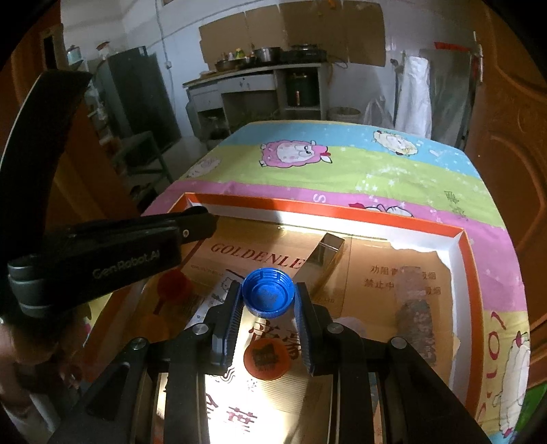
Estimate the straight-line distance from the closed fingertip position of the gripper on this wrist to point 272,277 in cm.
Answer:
1.0

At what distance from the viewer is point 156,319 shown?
144 millimetres

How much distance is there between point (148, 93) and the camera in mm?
1845

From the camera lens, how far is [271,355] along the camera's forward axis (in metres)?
0.117

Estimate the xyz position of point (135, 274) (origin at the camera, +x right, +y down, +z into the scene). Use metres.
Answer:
(-0.053, 0.016, 0.070)

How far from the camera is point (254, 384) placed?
0.116m

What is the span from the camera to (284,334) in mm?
136

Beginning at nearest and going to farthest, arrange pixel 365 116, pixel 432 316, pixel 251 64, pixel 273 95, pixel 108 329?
pixel 432 316, pixel 108 329, pixel 365 116, pixel 251 64, pixel 273 95

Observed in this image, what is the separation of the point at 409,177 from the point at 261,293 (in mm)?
263

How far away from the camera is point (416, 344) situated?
9.6 cm

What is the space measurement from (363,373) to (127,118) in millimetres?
2764

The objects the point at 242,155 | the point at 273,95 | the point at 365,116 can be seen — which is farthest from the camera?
the point at 273,95

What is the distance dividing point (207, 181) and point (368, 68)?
6.194 feet

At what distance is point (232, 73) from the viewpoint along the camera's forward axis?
124.4 cm

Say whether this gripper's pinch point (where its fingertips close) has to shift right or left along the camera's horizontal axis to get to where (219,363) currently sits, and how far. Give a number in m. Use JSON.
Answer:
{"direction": "left", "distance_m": 0.019}

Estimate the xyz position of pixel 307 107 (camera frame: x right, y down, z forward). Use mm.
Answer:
(287, -974, 1390)

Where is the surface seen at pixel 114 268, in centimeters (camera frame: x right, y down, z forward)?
(-5.7, 1.3, 6.2)

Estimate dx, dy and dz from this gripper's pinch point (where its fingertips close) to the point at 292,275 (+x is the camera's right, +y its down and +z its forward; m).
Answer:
(0.017, -0.002, 0.041)

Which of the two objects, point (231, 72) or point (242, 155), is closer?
point (242, 155)

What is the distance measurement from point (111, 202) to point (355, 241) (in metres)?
0.308

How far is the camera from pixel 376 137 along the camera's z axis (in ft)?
1.095

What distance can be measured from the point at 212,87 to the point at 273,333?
1878mm

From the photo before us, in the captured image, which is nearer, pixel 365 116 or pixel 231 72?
pixel 365 116

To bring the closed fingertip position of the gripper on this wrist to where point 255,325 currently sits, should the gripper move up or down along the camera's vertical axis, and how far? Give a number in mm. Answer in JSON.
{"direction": "down", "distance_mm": 30}

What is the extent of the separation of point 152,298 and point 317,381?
15.8 centimetres

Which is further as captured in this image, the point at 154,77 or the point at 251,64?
the point at 154,77

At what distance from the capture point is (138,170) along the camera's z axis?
174.3 cm
